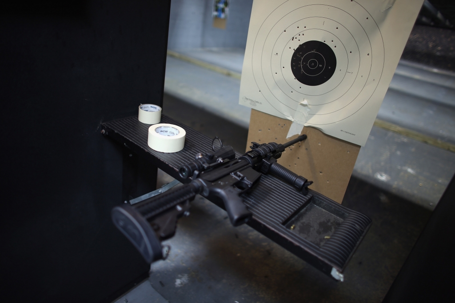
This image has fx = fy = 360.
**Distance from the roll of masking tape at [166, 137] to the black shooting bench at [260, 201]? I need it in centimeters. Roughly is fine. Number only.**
35

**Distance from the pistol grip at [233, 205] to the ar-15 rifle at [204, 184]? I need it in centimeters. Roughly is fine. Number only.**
10

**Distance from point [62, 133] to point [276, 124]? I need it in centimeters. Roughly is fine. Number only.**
77

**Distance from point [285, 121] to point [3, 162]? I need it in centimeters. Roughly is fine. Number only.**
95

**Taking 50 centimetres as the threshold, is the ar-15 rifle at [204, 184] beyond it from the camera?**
yes

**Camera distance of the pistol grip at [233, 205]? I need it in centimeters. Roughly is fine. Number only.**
86

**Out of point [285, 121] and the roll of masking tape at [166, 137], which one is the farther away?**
point [285, 121]

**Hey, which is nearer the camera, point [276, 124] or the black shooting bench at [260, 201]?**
black shooting bench at [260, 201]

